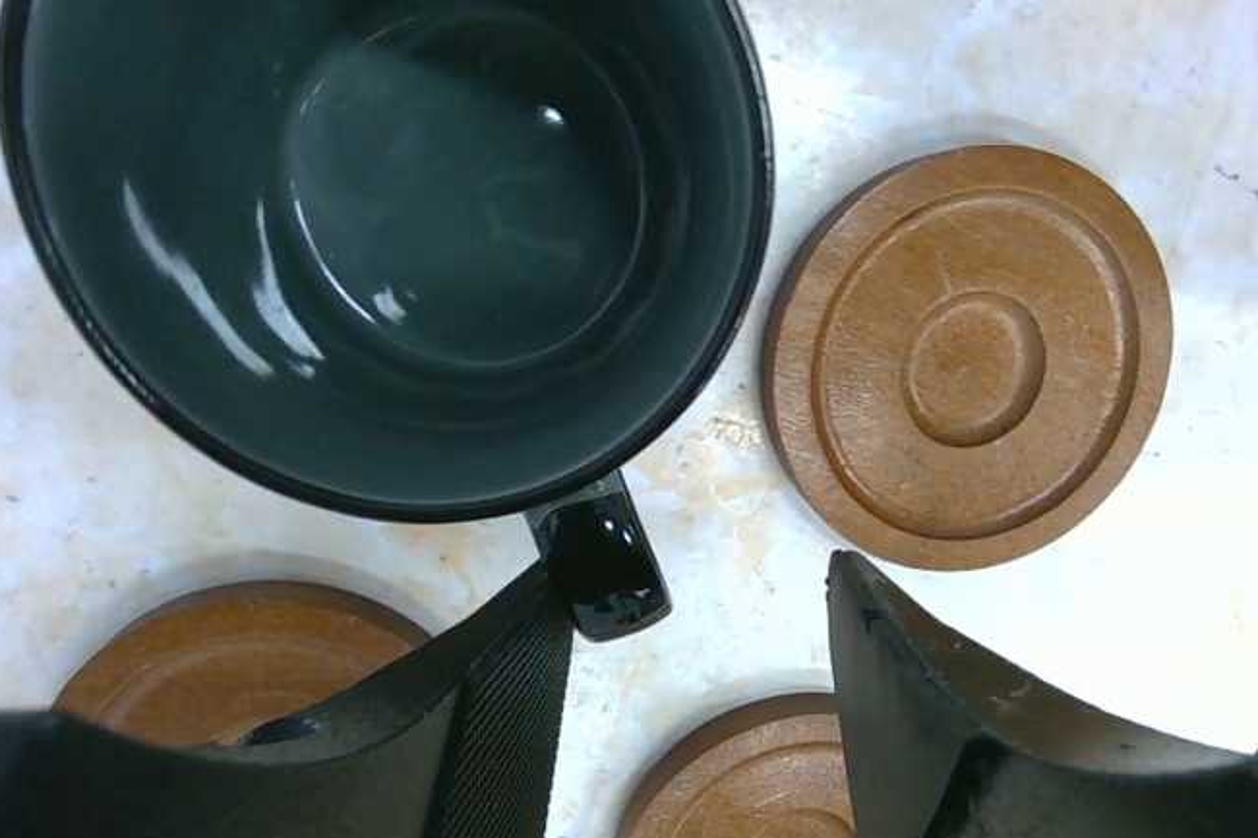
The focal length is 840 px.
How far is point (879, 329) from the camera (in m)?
0.209
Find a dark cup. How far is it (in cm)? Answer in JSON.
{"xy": [399, 213], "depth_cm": 17.8}
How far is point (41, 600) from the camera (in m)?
0.201
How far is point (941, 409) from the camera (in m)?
0.221
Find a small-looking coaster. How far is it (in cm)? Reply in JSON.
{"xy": [968, 337], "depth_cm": 21.8}
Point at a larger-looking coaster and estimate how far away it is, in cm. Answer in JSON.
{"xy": [233, 657], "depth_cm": 20.4}
